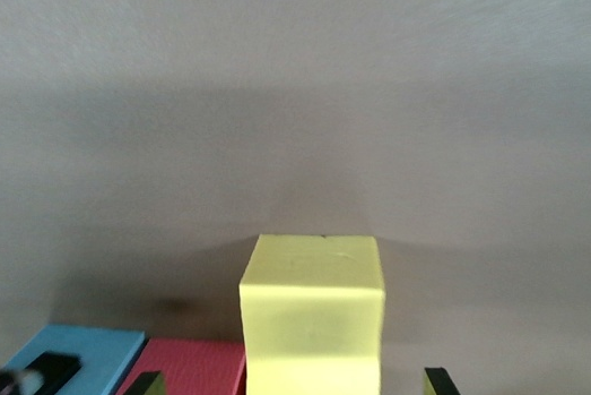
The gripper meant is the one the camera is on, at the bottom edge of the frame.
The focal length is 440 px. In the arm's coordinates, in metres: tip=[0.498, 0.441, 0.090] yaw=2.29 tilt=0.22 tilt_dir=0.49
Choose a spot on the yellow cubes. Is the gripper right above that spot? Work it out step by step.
Yellow cubes: pixel (313, 317)
Spot straight below the gripper: (300, 338)
Error right in the image ~ 0.006 m
Error up in the image ~ 0.011 m
Image right, in the arm's axes = (cos(yaw), sin(yaw)) = (cos(2.29), sin(2.29)) = (-0.659, 0.752)
Image up, in the arm's axes = (-sin(yaw), cos(yaw)) = (-0.752, -0.659)
Move = error right * image right + error up * image up = 0.006 * (-0.659, 0.752) + 0.011 * (-0.752, -0.659) = (-0.012, -0.003) m
Target = tip + move = (0.498, 0.441) + (-0.012, -0.003) = (0.486, 0.438) m
Length of the move = sqrt((-0.012)**2 + (-0.003)**2) = 0.012 m
Lined up (within 0.02 m)? 0.012 < 0.02, so yes
